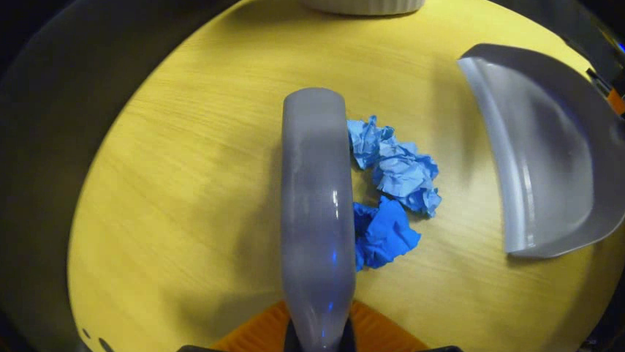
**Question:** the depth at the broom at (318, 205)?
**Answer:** ~0.108 meters.

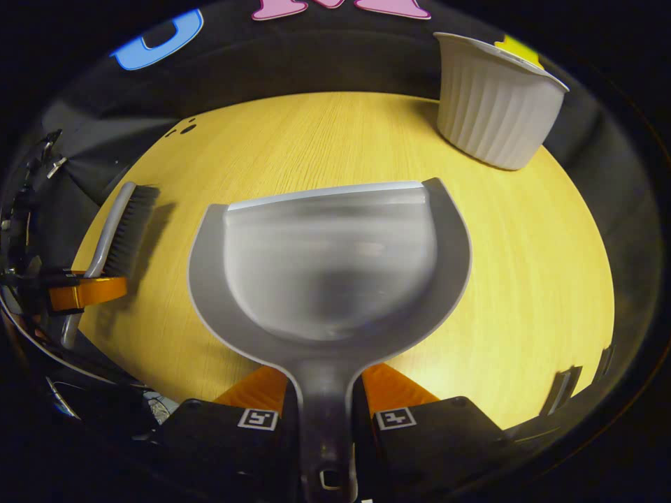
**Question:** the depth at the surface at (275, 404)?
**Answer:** ~0.075 meters.

